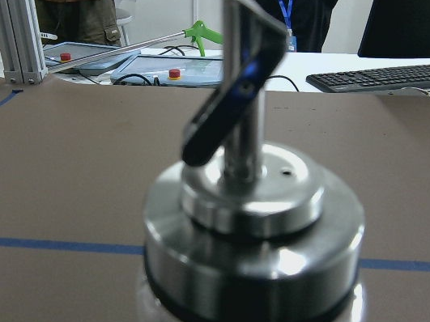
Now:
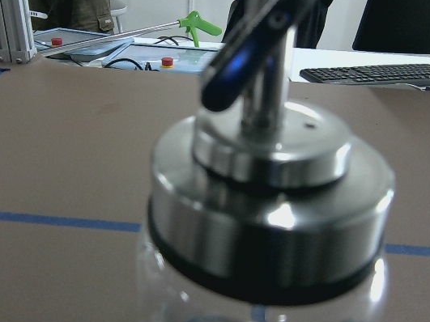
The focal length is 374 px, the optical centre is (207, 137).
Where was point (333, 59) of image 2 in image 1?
[339, 63]
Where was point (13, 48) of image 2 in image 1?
[25, 69]
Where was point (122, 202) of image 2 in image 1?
[138, 225]
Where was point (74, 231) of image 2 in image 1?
[94, 256]
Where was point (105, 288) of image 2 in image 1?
[127, 313]
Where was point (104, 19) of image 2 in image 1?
[110, 30]
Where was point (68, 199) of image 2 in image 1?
[86, 223]
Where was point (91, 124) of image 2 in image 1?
[105, 144]
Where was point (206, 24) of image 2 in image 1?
[211, 33]
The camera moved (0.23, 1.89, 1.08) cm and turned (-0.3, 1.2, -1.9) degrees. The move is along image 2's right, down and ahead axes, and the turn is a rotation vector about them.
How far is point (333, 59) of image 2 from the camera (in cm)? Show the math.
Match in image 1: (339, 63)
Lens distortion: small
With the camera's turn undone = (339, 63) rotated by (0.3, -1.2, 1.9) degrees = (333, 66)
Parallax in y = 66 − 59 = 7 px, too small to triangulate
Depth ≈ 118.0 cm
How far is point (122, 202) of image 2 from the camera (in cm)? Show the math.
Match in image 1: (138, 225)
Lens distortion: small
With the camera's turn undone = (138, 225) rotated by (0.3, -1.2, 1.9) degrees = (127, 221)
Parallax in y = 221 − 202 = 19 px
Pixels from centre = 221 − 137 = 84 px
Depth = (focal length × move down − pixels from centre × move ahead) / parallax = (374 × 1.89 − 84 × 1.08) / 19 = (706.86 − 90.72) / 19 = 616.14 / 19 = 32.4 cm
